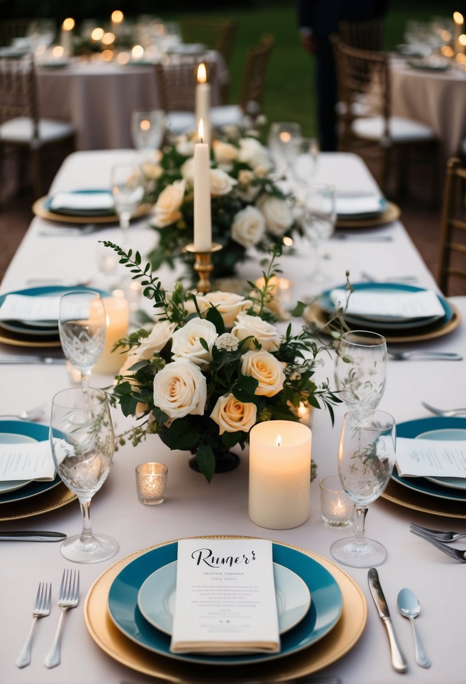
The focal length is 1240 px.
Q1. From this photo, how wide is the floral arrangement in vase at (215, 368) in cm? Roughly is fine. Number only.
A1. 28

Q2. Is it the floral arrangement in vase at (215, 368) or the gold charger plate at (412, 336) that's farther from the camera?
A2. gold charger plate

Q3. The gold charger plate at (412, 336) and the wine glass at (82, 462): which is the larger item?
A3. gold charger plate

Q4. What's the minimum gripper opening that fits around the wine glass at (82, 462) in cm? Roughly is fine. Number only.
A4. 7

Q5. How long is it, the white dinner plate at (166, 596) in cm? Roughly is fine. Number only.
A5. 21

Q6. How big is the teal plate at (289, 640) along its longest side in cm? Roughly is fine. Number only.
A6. 28

